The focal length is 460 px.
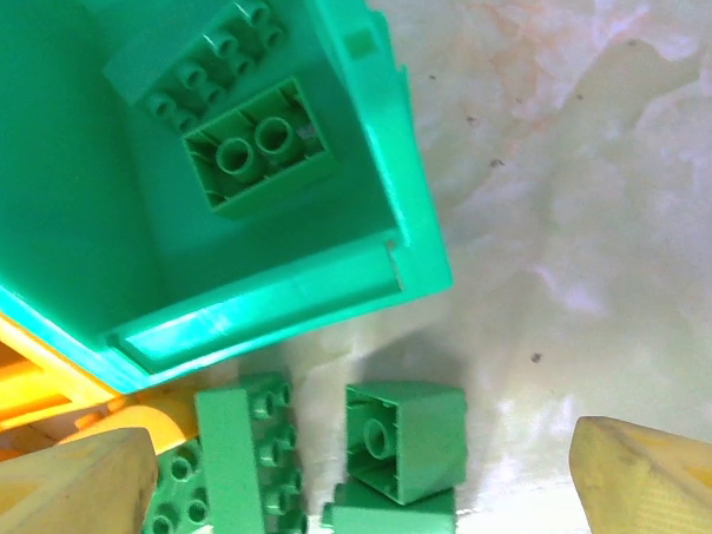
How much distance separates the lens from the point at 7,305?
122 millimetres

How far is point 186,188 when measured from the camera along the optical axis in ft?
0.624

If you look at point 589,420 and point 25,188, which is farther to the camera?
point 25,188

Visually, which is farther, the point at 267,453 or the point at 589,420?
the point at 267,453

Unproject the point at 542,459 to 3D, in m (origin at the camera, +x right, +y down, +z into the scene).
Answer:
(0.066, 0.068, 0.161)

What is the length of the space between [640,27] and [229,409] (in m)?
0.196

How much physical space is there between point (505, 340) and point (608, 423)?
0.269ft

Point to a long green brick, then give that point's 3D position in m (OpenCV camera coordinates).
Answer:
(238, 466), at (-0.039, 0.066, 0.151)

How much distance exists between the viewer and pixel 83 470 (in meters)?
0.072

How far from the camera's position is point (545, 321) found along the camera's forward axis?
0.537ft

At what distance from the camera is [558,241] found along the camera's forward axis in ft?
0.538

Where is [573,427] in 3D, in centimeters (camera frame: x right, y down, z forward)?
(7.6, 5.6, 16.0)

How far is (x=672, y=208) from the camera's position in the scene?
0.516 feet

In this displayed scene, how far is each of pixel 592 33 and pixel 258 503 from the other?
0.659ft

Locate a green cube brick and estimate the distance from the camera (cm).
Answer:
[403,435], 14.2 cm

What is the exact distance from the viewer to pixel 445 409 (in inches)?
5.96

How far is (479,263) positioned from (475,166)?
0.118 feet

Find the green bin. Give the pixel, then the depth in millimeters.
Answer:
(374, 137), 104 millimeters

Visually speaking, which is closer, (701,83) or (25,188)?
(25,188)

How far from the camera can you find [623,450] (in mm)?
76
